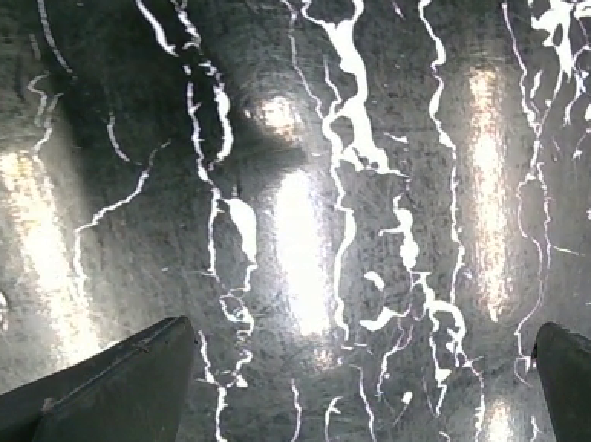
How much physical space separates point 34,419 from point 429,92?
0.661 ft

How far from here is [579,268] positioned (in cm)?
29.3

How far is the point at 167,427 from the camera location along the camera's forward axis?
133 millimetres

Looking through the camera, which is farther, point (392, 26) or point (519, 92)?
point (519, 92)

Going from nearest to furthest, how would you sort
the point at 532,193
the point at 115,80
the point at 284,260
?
the point at 115,80
the point at 284,260
the point at 532,193

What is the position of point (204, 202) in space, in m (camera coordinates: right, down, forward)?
(-0.034, -0.007, 0.235)

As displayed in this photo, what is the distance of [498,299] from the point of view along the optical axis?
0.933 ft

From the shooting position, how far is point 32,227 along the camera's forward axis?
22.2 cm

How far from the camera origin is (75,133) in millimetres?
217

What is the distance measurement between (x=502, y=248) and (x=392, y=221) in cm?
6.1

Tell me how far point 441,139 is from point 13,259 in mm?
171

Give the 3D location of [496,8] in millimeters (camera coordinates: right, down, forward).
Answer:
(83, -88, 242)

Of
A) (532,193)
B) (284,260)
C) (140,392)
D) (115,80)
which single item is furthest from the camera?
(532,193)

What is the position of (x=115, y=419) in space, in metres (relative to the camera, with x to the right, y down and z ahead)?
(-0.031, 0.035, 0.107)

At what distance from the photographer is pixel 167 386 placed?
13.3 cm

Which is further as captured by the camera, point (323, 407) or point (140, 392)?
point (323, 407)

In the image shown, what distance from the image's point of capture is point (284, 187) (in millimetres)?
241

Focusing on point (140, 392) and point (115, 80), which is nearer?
point (140, 392)

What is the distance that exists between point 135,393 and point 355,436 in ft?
0.639

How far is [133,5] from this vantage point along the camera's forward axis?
0.210 meters

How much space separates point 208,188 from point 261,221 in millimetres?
24

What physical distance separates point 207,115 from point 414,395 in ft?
0.544

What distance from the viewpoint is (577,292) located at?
0.975 feet
